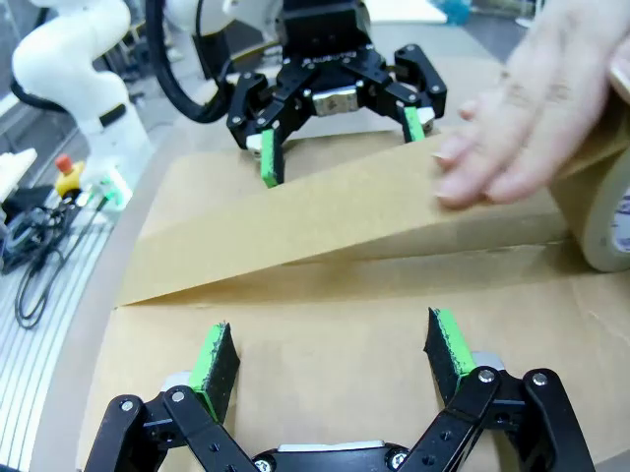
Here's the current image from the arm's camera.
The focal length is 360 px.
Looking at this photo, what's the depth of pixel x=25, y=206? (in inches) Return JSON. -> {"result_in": 36.0}
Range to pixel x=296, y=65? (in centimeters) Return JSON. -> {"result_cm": 24.5}
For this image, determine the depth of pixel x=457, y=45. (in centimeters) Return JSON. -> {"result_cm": 82.0}
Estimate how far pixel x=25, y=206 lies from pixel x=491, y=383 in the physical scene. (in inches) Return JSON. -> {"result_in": 52.4}
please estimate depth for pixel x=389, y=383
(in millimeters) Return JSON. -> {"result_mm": 132}
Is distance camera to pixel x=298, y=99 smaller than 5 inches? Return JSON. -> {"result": false}
